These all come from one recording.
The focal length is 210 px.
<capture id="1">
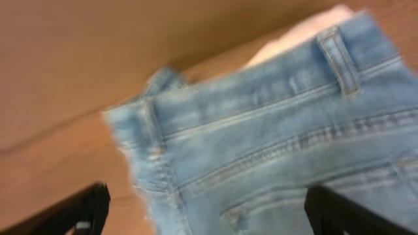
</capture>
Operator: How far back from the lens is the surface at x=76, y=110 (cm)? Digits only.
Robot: 38.5
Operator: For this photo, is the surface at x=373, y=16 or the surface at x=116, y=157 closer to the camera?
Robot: surface at x=373, y=16
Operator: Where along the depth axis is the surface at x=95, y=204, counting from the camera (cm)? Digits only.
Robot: 8.3
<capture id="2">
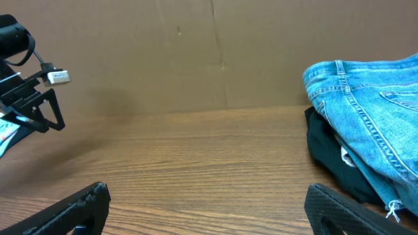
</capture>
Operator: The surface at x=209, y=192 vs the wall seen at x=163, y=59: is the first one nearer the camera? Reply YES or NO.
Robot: YES
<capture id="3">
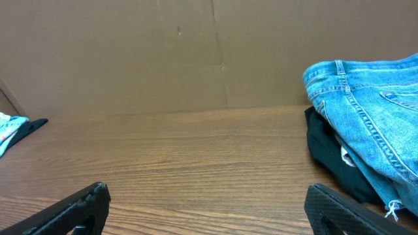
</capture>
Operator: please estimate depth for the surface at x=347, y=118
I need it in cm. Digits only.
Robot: 32.7
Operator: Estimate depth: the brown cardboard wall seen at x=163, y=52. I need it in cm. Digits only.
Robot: 60.1
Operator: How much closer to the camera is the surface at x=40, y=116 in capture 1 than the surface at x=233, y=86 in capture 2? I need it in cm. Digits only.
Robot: 24.2
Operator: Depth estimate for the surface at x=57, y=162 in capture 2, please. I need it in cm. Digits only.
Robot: 51.7
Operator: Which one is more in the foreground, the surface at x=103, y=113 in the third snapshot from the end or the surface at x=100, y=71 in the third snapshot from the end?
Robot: surface at x=100, y=71 in the third snapshot from the end
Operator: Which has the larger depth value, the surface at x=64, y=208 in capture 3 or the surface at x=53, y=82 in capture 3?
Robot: surface at x=53, y=82 in capture 3
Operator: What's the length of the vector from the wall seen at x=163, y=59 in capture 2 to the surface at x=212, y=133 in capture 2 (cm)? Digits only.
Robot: 26.6
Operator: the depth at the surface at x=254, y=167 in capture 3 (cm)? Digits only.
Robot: 38.6
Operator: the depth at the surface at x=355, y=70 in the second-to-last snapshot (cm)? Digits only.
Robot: 39.9
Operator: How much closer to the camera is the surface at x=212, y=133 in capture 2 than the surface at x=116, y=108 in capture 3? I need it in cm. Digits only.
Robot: 20.9
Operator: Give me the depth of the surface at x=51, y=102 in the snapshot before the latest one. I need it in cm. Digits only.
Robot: 39.3
